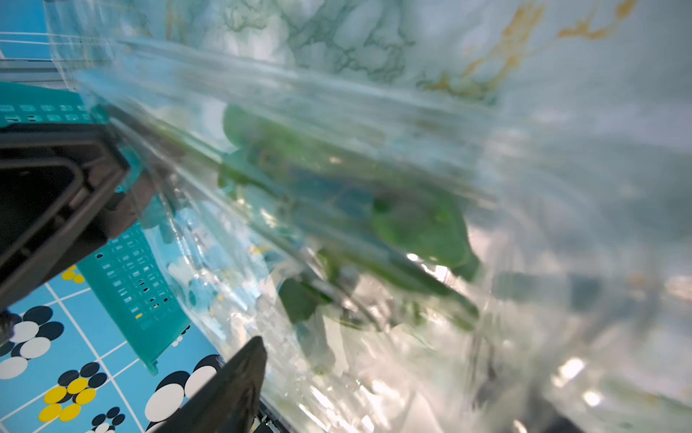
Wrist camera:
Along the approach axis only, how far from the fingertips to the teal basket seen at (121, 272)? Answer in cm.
14.7 centimetres.

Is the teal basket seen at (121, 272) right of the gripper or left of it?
Left.

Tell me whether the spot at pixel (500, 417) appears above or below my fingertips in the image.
Below.

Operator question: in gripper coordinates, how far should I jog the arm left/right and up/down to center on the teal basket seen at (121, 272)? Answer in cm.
26.5 centimetres to the left, 8.8 centimetres down.

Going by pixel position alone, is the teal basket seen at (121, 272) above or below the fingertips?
Above.

